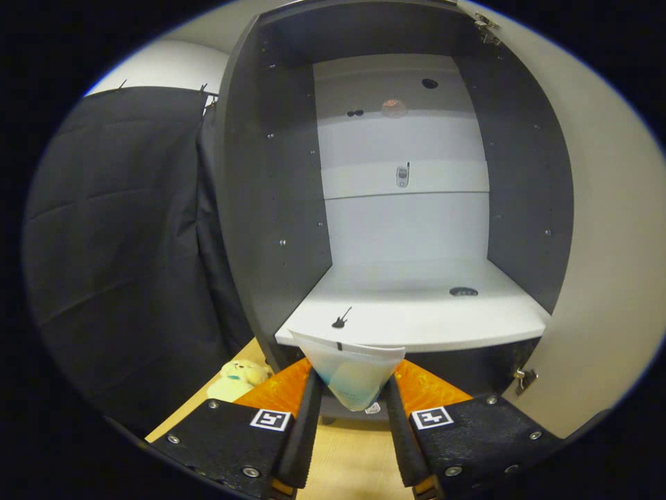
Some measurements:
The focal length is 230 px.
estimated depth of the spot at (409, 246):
44.1 centimetres
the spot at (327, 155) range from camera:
43.9 centimetres
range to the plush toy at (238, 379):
39.9 centimetres
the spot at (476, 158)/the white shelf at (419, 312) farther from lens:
The spot at (476, 158)
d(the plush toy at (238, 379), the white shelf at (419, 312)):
42.8 centimetres
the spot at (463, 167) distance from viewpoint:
36.5 centimetres
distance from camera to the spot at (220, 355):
84.9 centimetres
